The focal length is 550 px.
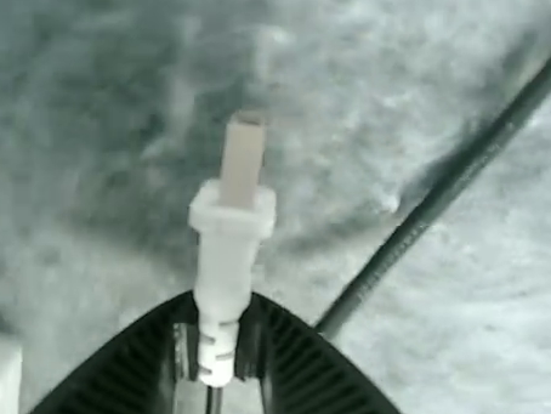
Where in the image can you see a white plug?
[226,266]

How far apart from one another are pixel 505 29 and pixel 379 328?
72mm

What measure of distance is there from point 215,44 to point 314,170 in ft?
0.111

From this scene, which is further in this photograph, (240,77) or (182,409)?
(182,409)

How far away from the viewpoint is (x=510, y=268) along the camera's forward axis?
0.422 ft

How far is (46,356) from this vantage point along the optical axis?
13.5 centimetres

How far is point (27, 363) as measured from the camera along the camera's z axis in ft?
0.445

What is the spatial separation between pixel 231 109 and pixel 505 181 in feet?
0.203

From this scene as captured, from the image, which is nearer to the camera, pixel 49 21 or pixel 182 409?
pixel 49 21

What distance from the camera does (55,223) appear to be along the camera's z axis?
0.123 metres

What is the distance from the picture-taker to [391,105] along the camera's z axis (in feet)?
0.381

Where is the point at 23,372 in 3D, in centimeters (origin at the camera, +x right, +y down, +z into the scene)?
(-6.3, 4.2, 13.6)

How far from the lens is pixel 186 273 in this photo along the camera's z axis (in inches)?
5.04

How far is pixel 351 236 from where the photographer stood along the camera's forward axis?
0.411 ft

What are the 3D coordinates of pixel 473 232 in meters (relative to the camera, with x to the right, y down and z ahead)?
(0.045, 0.006, 0.126)

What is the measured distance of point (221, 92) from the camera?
0.374 ft

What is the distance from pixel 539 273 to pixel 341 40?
71 millimetres

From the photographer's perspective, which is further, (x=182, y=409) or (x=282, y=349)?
(x=182, y=409)
